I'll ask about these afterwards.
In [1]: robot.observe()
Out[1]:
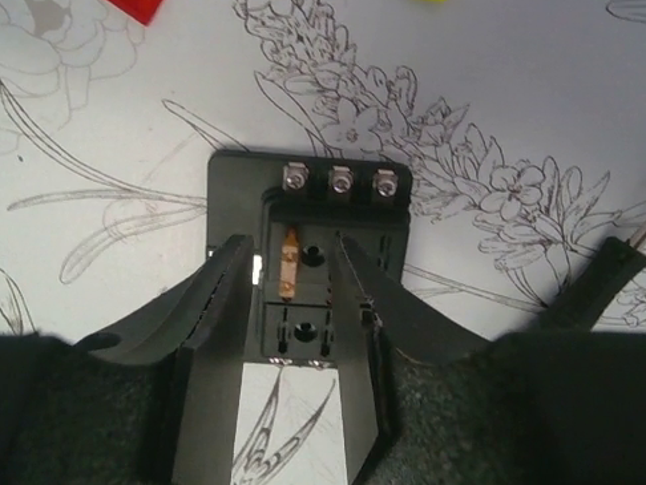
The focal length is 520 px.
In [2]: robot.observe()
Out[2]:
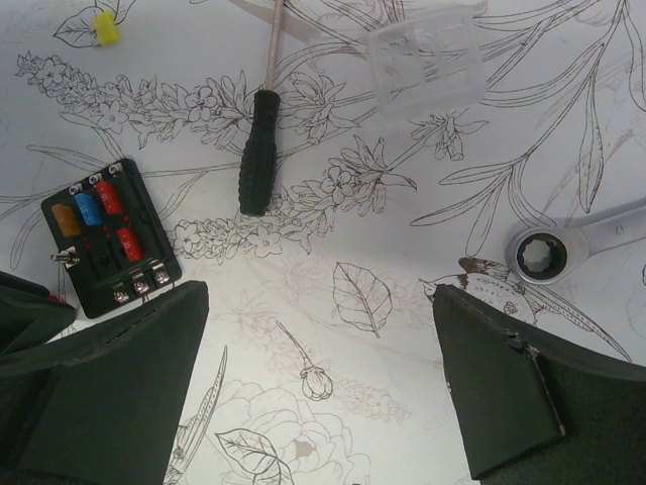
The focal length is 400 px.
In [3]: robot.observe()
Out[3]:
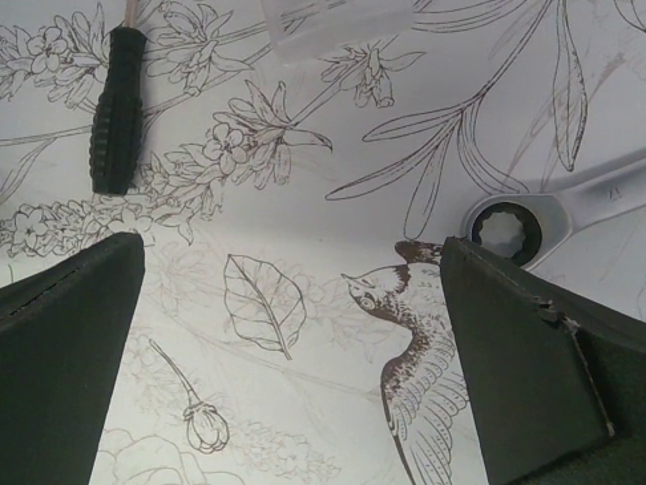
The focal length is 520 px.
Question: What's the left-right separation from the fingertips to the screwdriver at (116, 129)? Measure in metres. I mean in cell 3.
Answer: 0.072 m left

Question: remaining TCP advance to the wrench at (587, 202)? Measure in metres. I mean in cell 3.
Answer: 0.043 m

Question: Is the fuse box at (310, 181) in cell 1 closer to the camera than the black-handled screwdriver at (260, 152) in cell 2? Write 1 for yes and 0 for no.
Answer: 1

